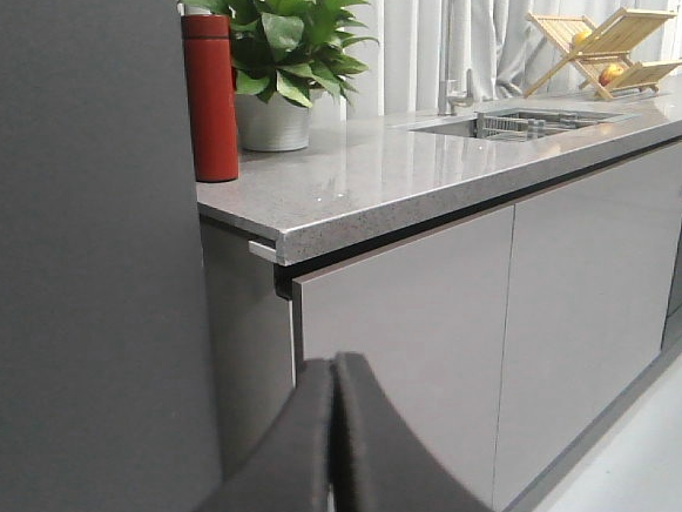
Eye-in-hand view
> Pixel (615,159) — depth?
133 cm from the camera.
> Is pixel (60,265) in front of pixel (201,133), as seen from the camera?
Yes
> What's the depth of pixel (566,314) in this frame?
128 cm or so.
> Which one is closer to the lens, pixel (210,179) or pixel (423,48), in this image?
Pretty sure it's pixel (210,179).
